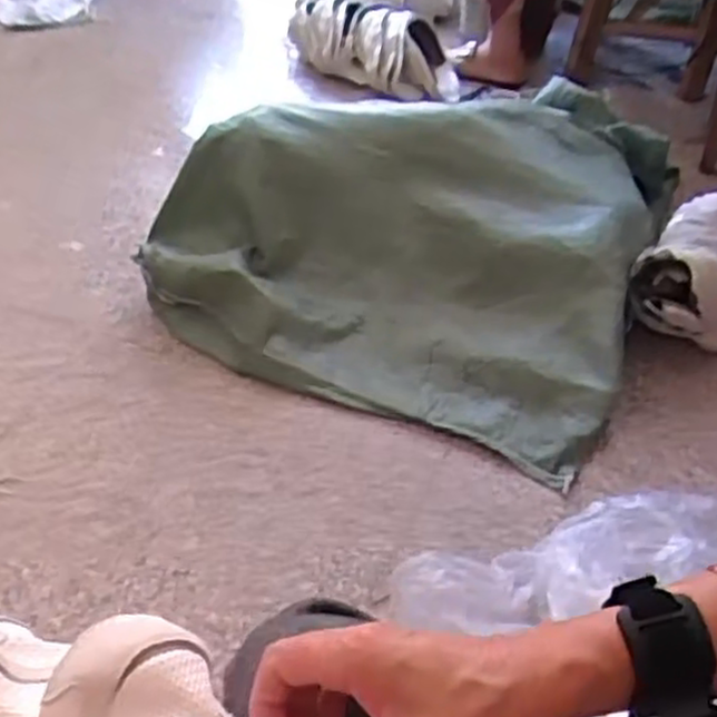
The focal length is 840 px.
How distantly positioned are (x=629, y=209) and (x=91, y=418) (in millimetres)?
869

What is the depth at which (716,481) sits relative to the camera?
112.0 centimetres

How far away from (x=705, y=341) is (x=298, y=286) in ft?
2.048

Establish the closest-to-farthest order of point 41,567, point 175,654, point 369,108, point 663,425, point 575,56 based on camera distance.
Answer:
1. point 175,654
2. point 41,567
3. point 663,425
4. point 369,108
5. point 575,56

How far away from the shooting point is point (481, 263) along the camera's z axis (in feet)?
4.268

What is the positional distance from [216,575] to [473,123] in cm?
82.7

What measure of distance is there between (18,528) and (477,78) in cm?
146.0

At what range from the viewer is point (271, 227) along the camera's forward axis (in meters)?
1.399

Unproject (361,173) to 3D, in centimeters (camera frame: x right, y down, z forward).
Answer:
(0.5, -30.2, 137.5)

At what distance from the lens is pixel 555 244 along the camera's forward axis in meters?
1.277

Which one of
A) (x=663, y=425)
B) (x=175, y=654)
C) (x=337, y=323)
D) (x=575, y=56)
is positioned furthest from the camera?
(x=575, y=56)

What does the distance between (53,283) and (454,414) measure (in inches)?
29.43

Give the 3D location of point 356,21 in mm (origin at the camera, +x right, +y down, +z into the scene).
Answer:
(-4, -812, 2039)

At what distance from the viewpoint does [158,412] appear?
4.083 ft

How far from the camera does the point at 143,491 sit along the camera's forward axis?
3.715 feet

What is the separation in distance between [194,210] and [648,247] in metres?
0.719

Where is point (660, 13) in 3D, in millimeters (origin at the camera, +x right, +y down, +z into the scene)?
(691, -788, 1926)

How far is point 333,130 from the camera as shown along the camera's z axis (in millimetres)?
1419

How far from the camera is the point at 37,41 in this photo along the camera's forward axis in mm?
2364

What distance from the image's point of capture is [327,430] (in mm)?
1210

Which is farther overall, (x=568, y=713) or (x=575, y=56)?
(x=575, y=56)

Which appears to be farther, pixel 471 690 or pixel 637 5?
pixel 637 5

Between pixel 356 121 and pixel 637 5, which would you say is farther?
pixel 637 5
